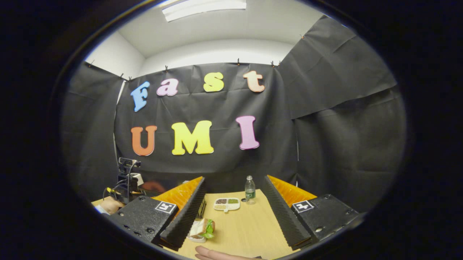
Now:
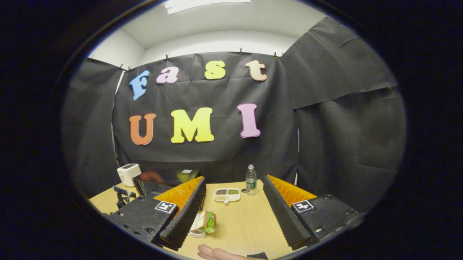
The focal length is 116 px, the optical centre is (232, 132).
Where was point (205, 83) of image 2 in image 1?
[204, 96]
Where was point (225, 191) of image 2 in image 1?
[225, 200]
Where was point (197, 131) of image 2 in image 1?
[197, 143]
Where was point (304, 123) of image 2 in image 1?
[302, 133]
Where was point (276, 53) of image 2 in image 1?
[273, 63]
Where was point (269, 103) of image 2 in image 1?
[267, 115]
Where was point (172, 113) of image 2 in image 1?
[172, 126]
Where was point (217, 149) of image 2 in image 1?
[217, 161]
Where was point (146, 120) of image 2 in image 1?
[147, 132]
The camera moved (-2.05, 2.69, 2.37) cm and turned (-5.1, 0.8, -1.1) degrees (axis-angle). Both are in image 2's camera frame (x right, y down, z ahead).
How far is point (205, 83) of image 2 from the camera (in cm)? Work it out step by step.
In image 1: (204, 96)
Lens distortion: too large to triangulate
Estimated depth ≈ 90.8 cm
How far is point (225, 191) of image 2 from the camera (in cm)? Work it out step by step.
In image 1: (225, 200)
Lens distortion: too large to triangulate
Estimated depth ≈ 65.7 cm
